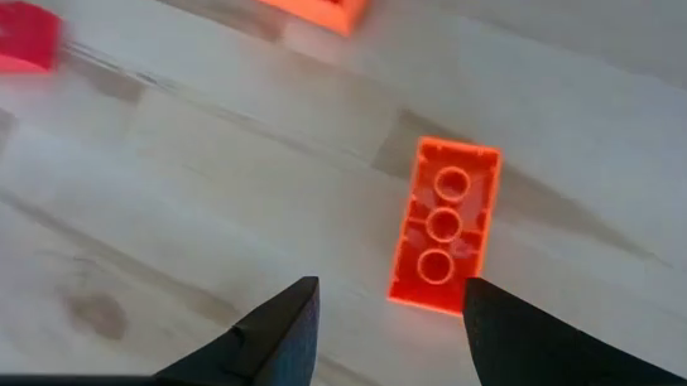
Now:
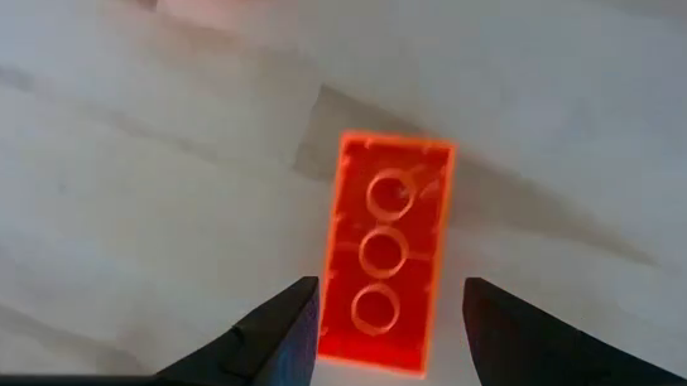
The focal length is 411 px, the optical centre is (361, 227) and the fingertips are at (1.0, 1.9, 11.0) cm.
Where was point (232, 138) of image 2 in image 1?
[327, 140]
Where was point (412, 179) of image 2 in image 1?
[468, 175]
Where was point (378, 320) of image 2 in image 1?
[437, 273]
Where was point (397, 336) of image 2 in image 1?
[451, 286]
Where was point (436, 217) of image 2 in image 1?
[485, 203]
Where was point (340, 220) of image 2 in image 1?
[414, 199]
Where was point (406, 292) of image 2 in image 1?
[459, 254]
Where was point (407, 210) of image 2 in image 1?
[463, 196]
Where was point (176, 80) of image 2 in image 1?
[286, 94]
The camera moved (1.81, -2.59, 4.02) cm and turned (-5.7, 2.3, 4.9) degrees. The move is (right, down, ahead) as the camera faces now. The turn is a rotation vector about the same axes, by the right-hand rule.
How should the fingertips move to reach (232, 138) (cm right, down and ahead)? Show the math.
In image 1: (327, 140)
Lens distortion: small
With the camera's turn undone = (327, 140) rotated by (5.7, -2.3, -4.9) degrees = (300, 100)
Parallax in x = 300 - 232 = 68 px
Pixels from centre = 300 - 361 = -61 px
Depth = (focal length * move right - pixels from centre * move ahead) / parallax = (411 * 1.81 - (-61) * 4.02) / 68 = (743.91 - (-245.22)) / 68 = 989.13 / 68 = 14.5 cm
Right of the camera = (x - centre x) * depth / focal length = (232 - 361) * 14.5 / 411 = -4.6 cm
Down from the camera = (y - centre y) * depth / focal length = (138 - 227) * 14.5 / 411 = -3.1 cm
Offset = (right, down, depth) - fingertips = (-4.6, -3.1, 14.5) - (1.0, 1.9, 11.0) = (-5.6, -5.0, 3.5) cm
Between the fingers? no
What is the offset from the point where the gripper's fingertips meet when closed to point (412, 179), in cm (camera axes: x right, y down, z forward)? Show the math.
In image 1: (468, 175)
Lens distortion: small
With the camera's turn undone = (468, 175) rotated by (5.7, -2.3, -4.9) degrees = (446, 125)
Parallax in y = 125 - 179 = -54 px
Pixels from centre = 125 - 227 = -102 px
Depth = (focal length * move down - pixels from centre * move ahead) / parallax = (411 * (-2.59) - (-102) * 4.02) / (-54) = (-1064.49 - (-410.04)) / (-54) = -654.45 / (-54) = 12.1 cm
Right of the camera = (x - centre x) * depth / focal length = (412 - 361) * 12.1 / 411 = 1.5 cm
Down from the camera = (y - centre y) * depth / focal length = (179 - 227) * 12.1 / 411 = -1.4 cm
Offset = (right, down, depth) - fingertips = (1.5, -1.4, 12.1) - (1.0, 1.9, 11.0) = (0.5, -3.3, 1.1) cm
Between the fingers? no
